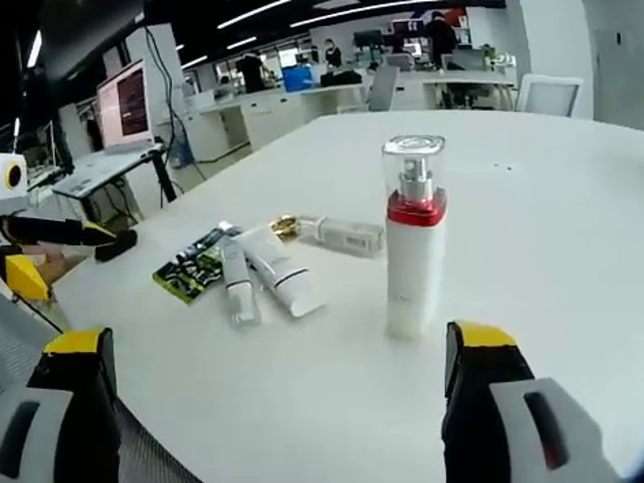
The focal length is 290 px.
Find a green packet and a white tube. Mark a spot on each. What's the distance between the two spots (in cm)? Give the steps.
Green packet: at (194, 269), depth ≈ 39.1 cm
White tube: at (291, 284), depth ≈ 28.5 cm
Difference across the image ≈ 13.4 cm
Depth difference = 39.1 − 28.5 = 10.6 cm
Straight-line distance = √(difference across the image² + depth difference²) = √(13.4² + 10.6²) = 17.1 cm
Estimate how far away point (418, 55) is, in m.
4.22
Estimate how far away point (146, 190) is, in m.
2.09
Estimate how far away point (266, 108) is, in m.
2.94
